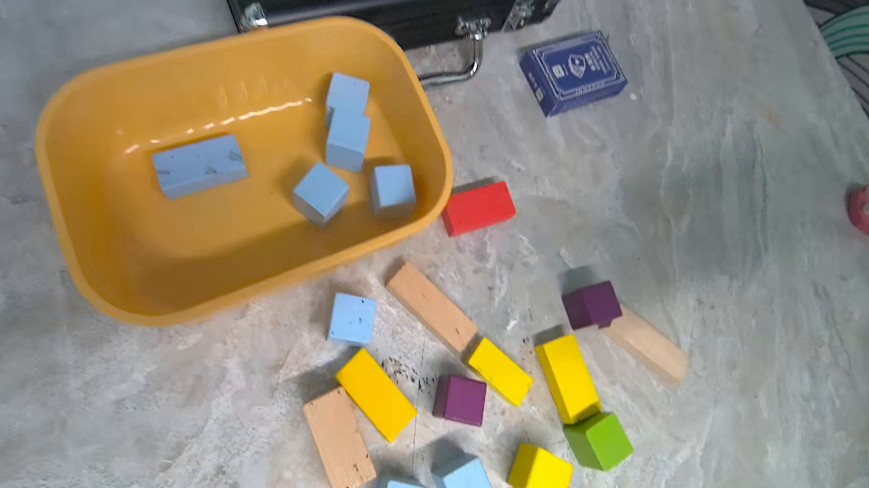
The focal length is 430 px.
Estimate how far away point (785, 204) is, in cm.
44.7
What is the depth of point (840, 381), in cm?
40.7
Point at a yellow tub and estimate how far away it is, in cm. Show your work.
Position in the image: (240, 299)
Edge pixels: (53, 222), (434, 114)
Span in pixels = √((434 - 53)² + (222 - 114)²) = 396 px
Physical span ≈ 24.5 cm
Distance = focal length × physical span / span in pixels = 430 × 24.5 / 396 = 26.6 cm
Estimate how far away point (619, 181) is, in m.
0.411
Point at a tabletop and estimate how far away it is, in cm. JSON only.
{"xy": [4, 416], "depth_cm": 26.9}
